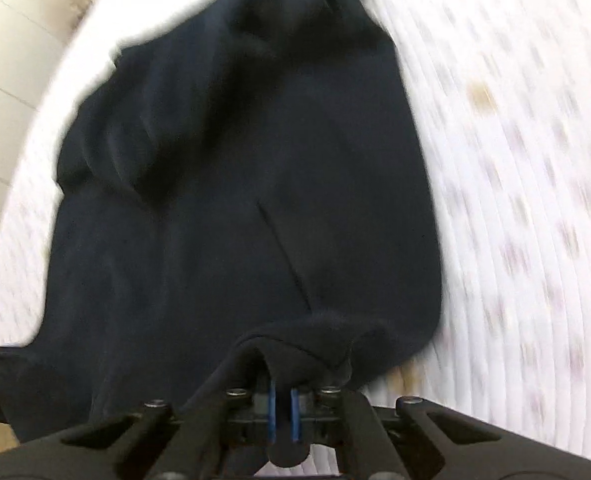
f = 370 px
[INFO] the surface at (444, 294) ↔ the surface at (59, 328) distance: 42.1 centimetres
[INFO] the surface at (171, 261) z distance from camera: 31.6 centimetres
[INFO] greater camera distance (the surface at (119, 345), the surface at (444, 294)): the surface at (119, 345)
